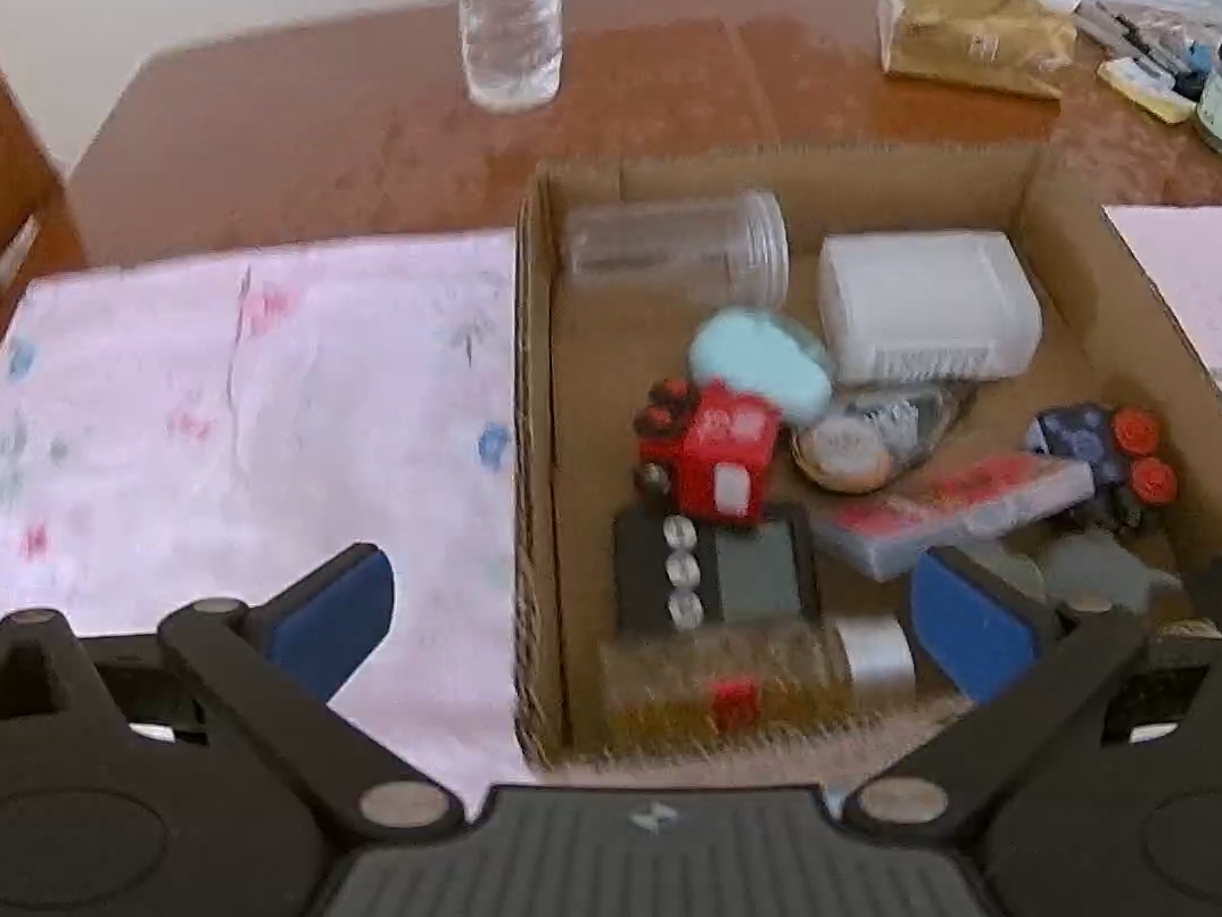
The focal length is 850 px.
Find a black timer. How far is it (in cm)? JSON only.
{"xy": [685, 572], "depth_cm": 27.9}
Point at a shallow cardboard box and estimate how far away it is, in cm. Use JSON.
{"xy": [591, 352], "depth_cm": 36.2}
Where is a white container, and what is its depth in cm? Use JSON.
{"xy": [913, 305], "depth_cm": 32.6}
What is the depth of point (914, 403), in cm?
32.4
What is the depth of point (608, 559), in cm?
29.4
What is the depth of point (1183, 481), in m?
0.283
